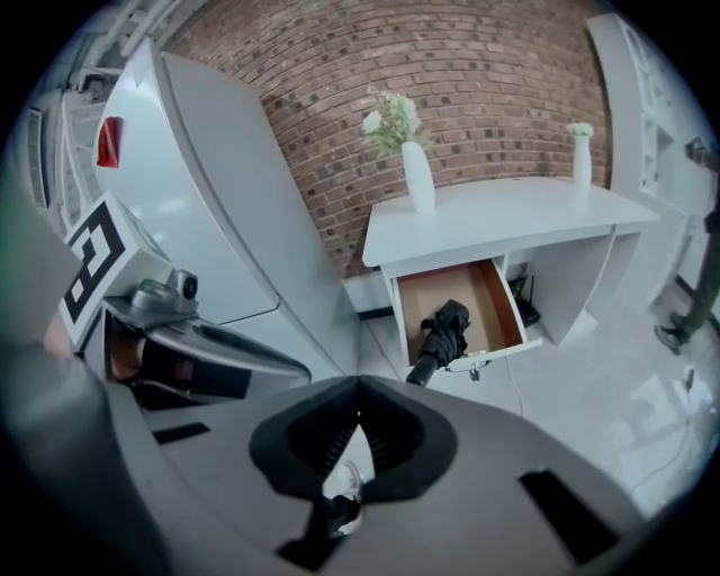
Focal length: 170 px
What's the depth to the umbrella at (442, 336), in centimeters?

Roughly 29 cm

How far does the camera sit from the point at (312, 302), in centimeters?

Roughly 65 cm

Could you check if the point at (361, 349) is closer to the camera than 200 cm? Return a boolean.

True

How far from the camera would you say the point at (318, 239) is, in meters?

Roughly 0.84 m

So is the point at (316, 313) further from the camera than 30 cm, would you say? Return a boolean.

True

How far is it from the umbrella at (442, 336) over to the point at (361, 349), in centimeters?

Roughly 84 cm

